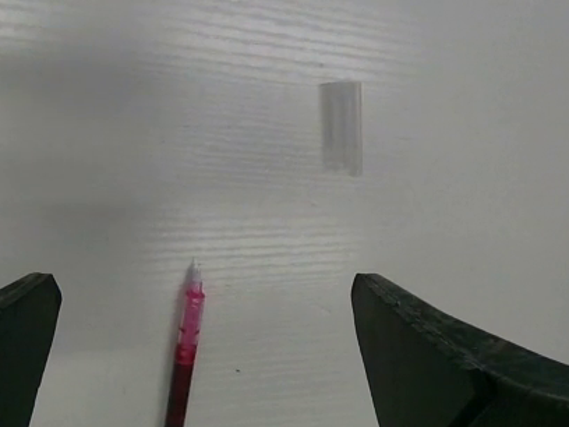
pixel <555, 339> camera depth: 34.6 centimeters.
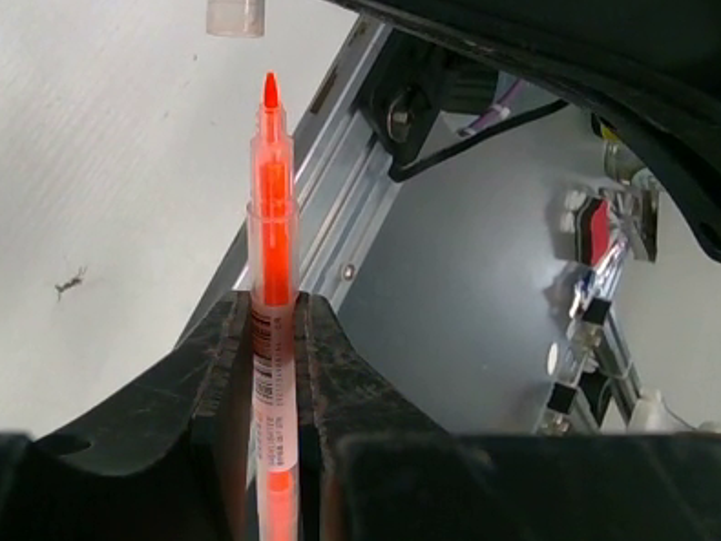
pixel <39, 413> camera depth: 29.1 centimeters.
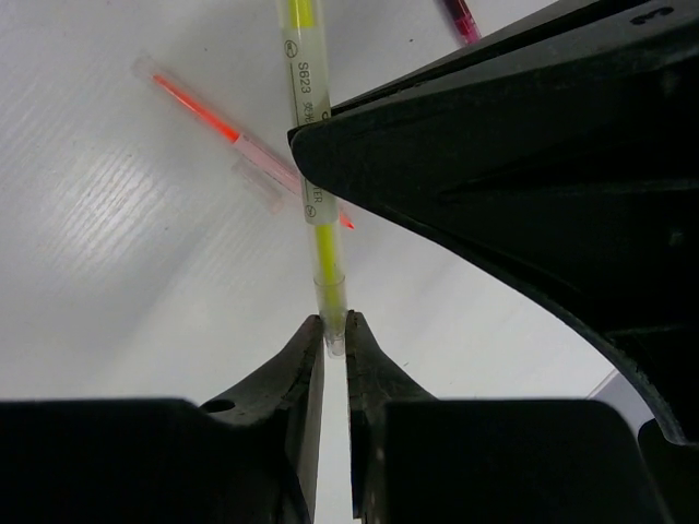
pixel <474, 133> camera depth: 8.2 centimeters.
